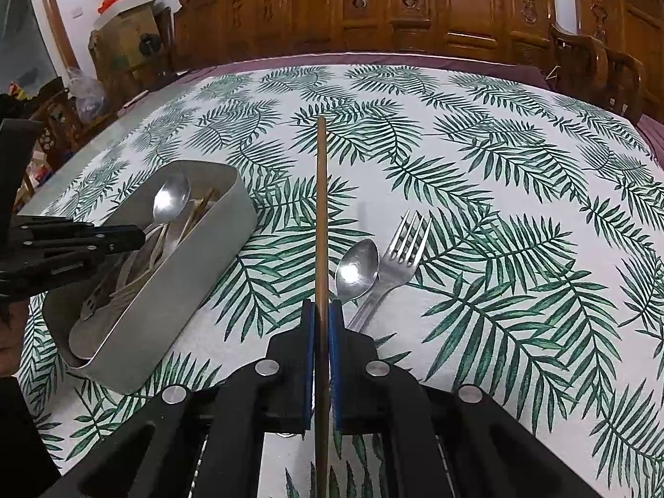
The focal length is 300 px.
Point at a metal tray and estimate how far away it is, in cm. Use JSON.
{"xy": [149, 325], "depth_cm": 17.2}
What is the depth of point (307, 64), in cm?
104.8
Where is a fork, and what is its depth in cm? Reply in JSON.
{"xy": [399, 262], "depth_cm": 21.3}
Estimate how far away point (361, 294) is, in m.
0.20
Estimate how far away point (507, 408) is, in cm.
12.7
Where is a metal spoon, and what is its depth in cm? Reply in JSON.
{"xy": [359, 267], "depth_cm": 19.4}
